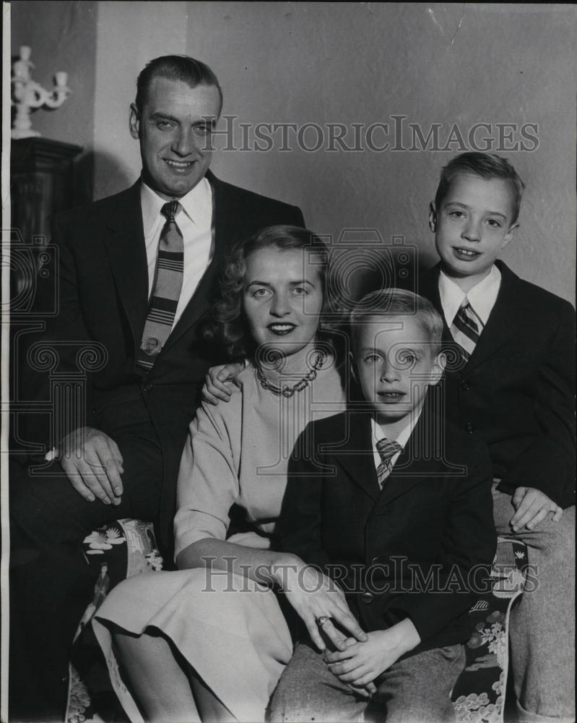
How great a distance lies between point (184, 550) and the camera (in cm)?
166

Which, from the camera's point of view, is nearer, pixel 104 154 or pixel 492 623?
pixel 492 623

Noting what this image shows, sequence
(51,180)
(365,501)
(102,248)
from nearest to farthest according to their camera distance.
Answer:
(365,501), (102,248), (51,180)

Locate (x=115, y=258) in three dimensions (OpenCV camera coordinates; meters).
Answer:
(-0.40, -0.24, 1.98)

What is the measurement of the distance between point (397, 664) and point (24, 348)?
42.4 inches

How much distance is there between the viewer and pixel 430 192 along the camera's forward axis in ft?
6.82

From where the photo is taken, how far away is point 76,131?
251 cm

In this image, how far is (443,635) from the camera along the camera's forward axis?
1561 mm

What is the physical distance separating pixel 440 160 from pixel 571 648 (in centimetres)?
112

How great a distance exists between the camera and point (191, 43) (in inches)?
80.4

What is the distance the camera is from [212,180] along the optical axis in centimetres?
200

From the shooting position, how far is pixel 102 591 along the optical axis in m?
1.73

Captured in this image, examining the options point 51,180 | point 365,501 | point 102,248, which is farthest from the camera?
point 51,180

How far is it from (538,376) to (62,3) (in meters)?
1.67

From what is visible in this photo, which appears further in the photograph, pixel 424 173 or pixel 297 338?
pixel 424 173

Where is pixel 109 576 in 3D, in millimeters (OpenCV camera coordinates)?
(-368, 441, 1747)

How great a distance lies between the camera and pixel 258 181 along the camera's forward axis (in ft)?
6.89

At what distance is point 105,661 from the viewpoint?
163 cm

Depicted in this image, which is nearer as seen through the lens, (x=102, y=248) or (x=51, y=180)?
(x=102, y=248)

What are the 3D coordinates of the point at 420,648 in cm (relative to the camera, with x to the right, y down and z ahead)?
(24, 52, 153)

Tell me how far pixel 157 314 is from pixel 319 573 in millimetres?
722

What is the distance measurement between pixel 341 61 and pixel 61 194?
1.08 meters

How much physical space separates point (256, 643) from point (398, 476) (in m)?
0.41
